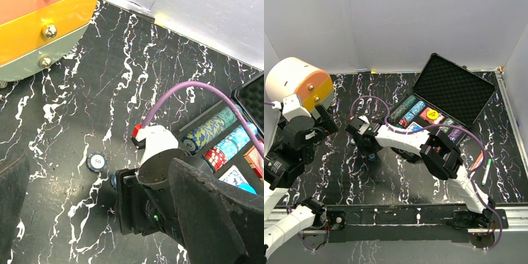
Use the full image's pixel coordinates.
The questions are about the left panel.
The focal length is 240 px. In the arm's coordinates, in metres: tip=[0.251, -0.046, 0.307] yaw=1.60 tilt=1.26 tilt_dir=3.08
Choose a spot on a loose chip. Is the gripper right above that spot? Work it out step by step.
Loose chip: at (96, 161)
Spot straight below the gripper: (50, 203)
Offset right in the picture ≈ 0.079 m
Offset up in the picture ≈ 0.078 m
Picture right, in the arm's axes = (cos(yaw), sin(yaw)) = (cos(1.60), sin(1.60)) = (-0.029, 1.000)
Picture up, in the arm's axes = (-sin(yaw), cos(yaw)) = (-1.000, -0.029)
Move = offset right × picture right + offset up × picture up = 0.079 × (-0.029, 1.000) + 0.078 × (-1.000, -0.029) = (-0.080, 0.077) m
New position = tip + move = (0.251, -0.046) + (-0.080, 0.077) = (0.171, 0.031) m
Distance to move = √((-0.080)² + 0.077²) = 0.111 m
Lined up (within 0.02 m)? 0.111 ≥ 0.02, so no
